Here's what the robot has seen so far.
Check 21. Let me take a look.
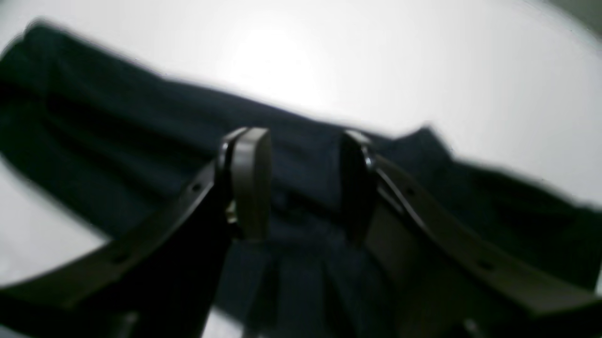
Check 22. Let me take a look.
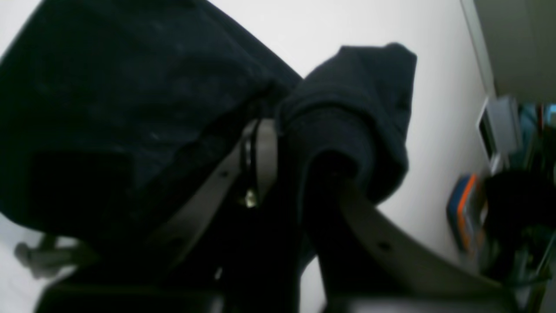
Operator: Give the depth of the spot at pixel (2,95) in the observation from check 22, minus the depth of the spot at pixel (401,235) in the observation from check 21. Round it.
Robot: 0.06 m
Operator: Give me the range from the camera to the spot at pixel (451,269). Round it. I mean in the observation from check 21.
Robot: 0.06 m
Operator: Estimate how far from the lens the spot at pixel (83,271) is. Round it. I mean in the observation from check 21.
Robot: 0.05 m
